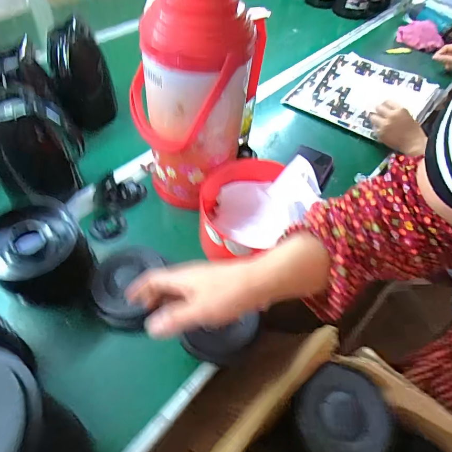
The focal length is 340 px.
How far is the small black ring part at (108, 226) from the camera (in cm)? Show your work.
Edges: (89, 232), (126, 223)
Actual size ≈ 6.5 cm
Size in pixels = √((126 − 89)² + (232 − 223)²) = 38 px
Distance from the camera = focal length × actual size ÷ size in pixels = 340 × 6.5 ÷ 38 = 58.2 cm
